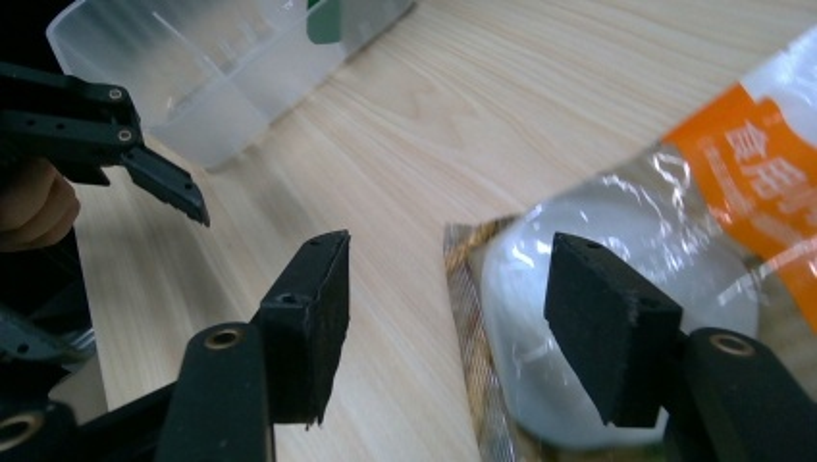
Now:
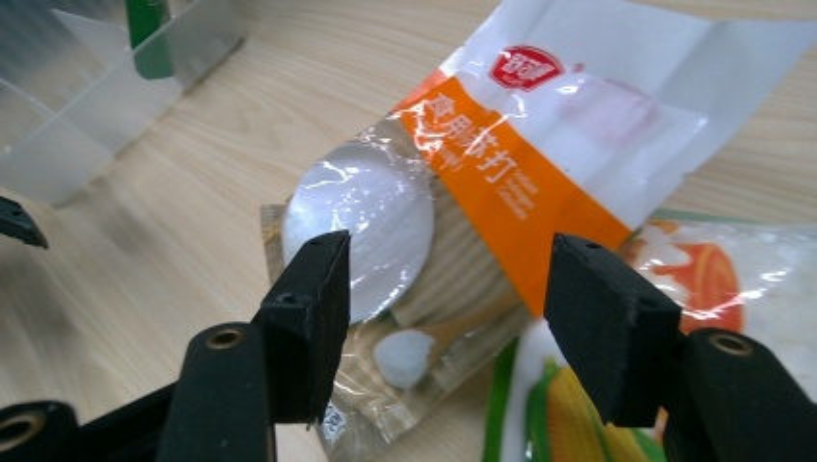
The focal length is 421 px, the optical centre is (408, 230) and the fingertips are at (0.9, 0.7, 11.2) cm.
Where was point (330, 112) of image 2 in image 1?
[527, 109]
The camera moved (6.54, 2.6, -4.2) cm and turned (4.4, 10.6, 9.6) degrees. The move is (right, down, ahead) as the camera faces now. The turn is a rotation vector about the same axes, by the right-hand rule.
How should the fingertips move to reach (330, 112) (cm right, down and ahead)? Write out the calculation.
Same point in image 1: (527, 109)
Lens distortion: small
Corrected for the turn = (527, 109) rotated by (-4.4, -10.6, -9.6) degrees = (427, 135)
Disparity in x = 427 - 330 = 97 px
Pixels from centre = 427 - 408 = 19 px
Depth = (focal length · move right - pixels from centre · move ahead) / disparity = (421 · 6.54 - 19 · (-4.2)) / 97 = (2753.34 - (-79.8)) / 97 = 2833.14 / 97 = 29.2 cm
Right of the camera = (x - centre x) · depth / focal length = (330 - 408) · 29.2 / 421 = -5.4 cm
Down from the camera = (y - centre y) · depth / focal length = (112 - 230) · 29.2 / 421 = -8.2 cm
Offset = (right, down, depth) - fingertips = (-5.4, -8.2, 29.2) - (0.9, 0.7, 11.2) = (-6.3, -8.9, 18.0) cm
Is that point where the fingertips would close? no
